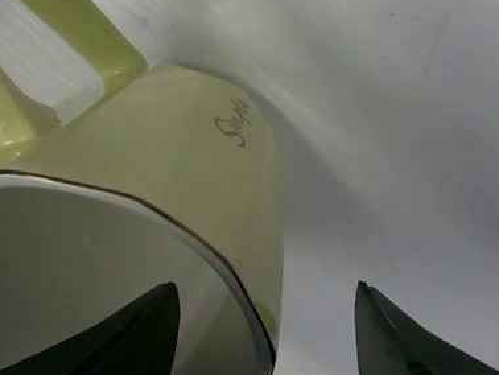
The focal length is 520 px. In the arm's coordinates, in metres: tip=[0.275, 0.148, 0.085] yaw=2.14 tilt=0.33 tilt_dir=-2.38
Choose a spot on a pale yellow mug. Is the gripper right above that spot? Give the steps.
Pale yellow mug: at (196, 196)
Where the gripper would land: (265, 296)
Gap right in the picture: about -0.009 m
Gap up in the picture: about 0.046 m
Picture right, in the arm's axes = (cos(yaw), sin(yaw)) = (cos(2.14), sin(2.14)) = (-0.539, 0.842)
Picture up, in the arm's axes = (-sin(yaw), cos(yaw)) = (-0.842, -0.539)
Move = gap right * picture right + gap up * picture up = -0.009 * (-0.539, 0.842) + 0.046 * (-0.842, -0.539) = (-0.034, -0.032) m
Target = tip + move = (0.275, 0.148) + (-0.034, -0.032) = (0.241, 0.116) m
Distance to move = sqrt((-0.034)^2 + (-0.032)^2) = 0.047 m
Lined up (within 0.02 m)? 0.047 >= 0.02, so no
